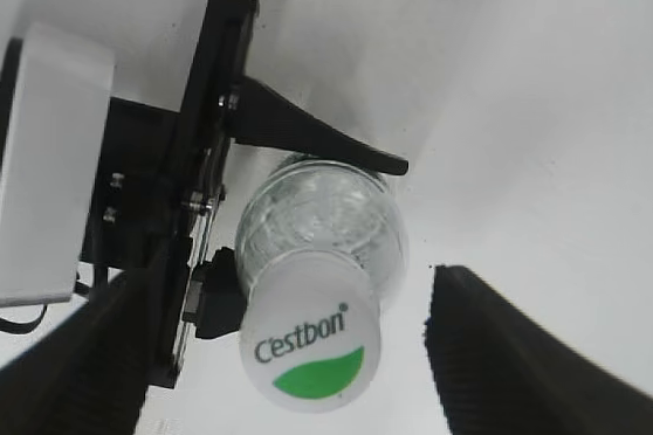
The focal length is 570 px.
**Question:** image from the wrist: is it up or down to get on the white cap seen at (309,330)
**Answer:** Down

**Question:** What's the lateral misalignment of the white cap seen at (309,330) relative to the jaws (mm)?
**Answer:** 4 mm right

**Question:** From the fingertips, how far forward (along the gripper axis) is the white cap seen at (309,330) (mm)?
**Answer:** 7 mm

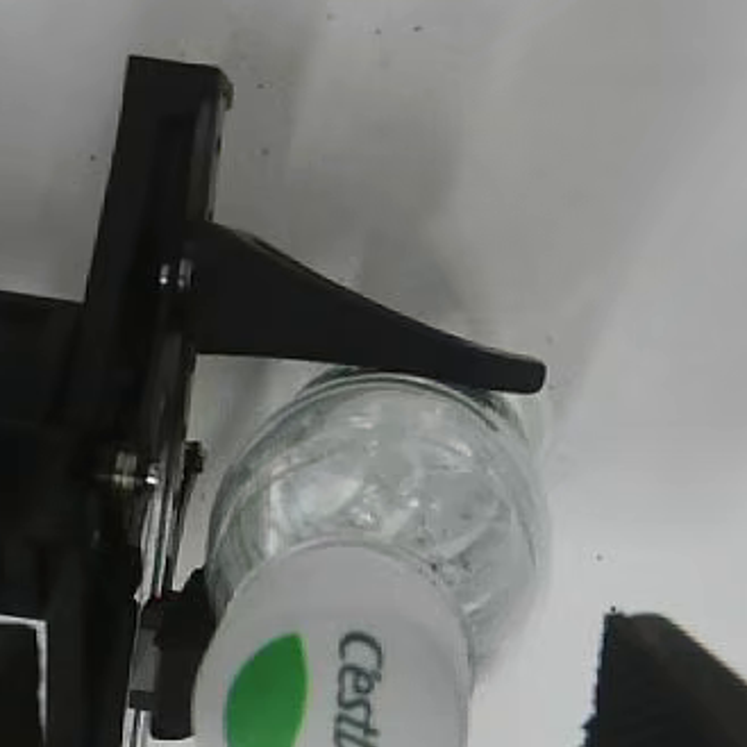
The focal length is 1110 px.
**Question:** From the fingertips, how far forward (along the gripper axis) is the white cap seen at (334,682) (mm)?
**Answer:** 7 mm

